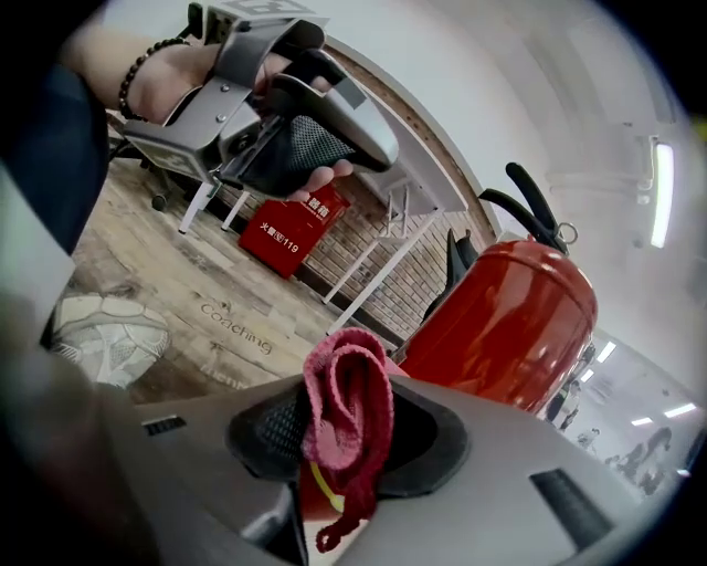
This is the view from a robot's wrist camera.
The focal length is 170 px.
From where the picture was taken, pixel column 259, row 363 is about 12.9 in away.
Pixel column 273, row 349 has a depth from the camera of 15.6 in.
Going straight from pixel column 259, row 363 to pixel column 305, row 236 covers 24.8 in.
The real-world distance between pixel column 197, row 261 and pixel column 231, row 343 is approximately 12.5 in.
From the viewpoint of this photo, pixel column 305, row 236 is 31.1 in away.
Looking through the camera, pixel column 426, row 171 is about 19.0 in away.
